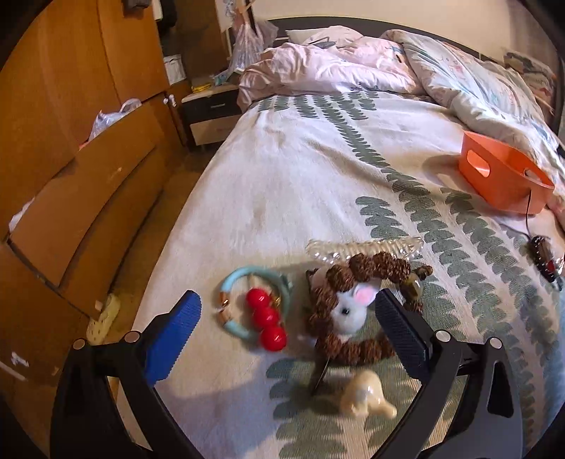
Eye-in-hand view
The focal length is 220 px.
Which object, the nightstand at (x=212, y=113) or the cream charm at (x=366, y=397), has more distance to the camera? The nightstand, I'd say.
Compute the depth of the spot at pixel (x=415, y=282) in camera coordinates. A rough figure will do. About 14 cm.
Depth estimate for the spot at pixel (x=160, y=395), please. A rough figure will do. About 12 cm from the camera.
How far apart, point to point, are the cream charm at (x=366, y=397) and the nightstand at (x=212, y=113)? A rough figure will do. My estimate is 143 cm.
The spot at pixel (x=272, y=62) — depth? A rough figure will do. 60 cm.
